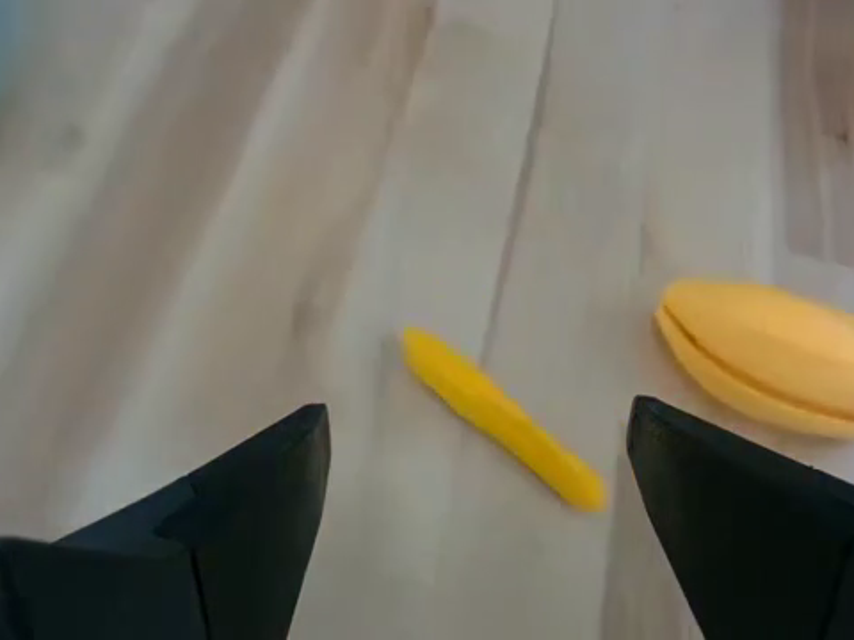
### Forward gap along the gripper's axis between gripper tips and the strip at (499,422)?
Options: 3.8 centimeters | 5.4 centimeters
3.8 centimeters

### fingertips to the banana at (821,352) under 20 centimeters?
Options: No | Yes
Yes

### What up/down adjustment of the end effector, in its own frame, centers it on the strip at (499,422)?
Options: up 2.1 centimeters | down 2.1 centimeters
down 2.1 centimeters

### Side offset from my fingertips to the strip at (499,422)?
right 1.0 centimeters

